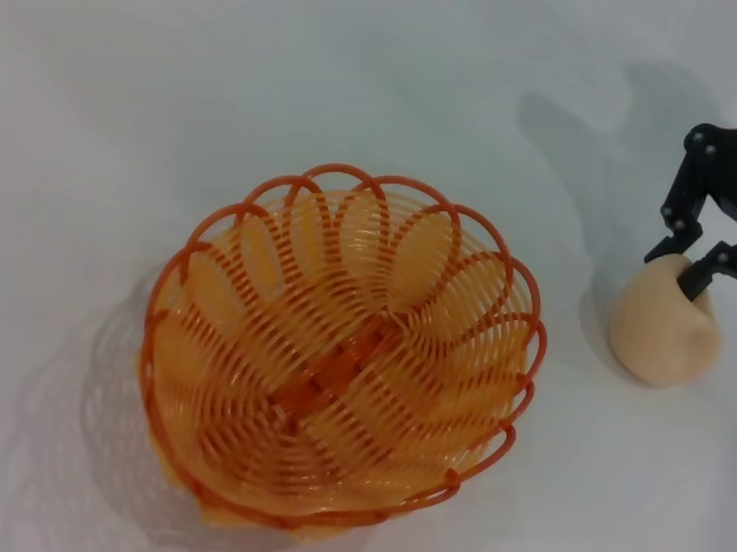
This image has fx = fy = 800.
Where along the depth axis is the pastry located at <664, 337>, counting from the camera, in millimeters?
369mm
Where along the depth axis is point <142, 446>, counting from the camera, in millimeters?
268mm
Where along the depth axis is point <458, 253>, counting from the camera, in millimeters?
353mm
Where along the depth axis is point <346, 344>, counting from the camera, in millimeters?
317mm
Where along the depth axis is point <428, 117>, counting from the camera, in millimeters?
442mm
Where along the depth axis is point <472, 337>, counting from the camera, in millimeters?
338mm
